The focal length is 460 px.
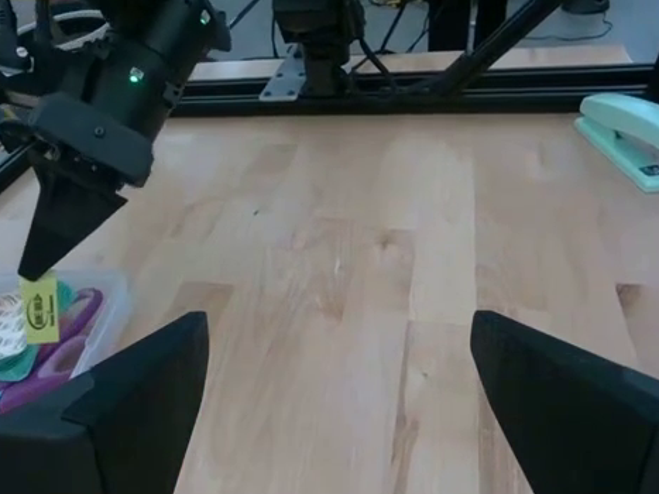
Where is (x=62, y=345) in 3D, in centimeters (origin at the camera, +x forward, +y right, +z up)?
(31.8, -19.4, -7.1)

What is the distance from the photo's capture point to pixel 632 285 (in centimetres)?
33.8

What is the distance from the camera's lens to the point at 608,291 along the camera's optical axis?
0.336 meters

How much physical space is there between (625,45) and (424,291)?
19.80 inches

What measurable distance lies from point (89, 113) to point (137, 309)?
0.197 m

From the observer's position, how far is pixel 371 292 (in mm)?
357

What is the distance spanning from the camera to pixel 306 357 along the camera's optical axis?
319 mm

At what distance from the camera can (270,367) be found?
31.6 cm

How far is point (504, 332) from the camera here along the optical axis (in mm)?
95

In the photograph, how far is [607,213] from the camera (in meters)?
0.395

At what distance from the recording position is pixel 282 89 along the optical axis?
23.26 inches

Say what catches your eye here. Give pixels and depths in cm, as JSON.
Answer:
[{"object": "tiny yellow block", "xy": [40, 306], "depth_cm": 28.5}]

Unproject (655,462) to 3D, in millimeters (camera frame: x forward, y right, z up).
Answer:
(61, 42, -28)

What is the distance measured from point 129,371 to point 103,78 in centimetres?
24.8

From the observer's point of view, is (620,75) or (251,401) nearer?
(251,401)

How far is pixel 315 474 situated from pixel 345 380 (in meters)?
0.064

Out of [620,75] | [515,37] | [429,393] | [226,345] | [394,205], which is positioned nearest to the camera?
[429,393]

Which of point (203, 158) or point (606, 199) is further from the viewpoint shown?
point (203, 158)
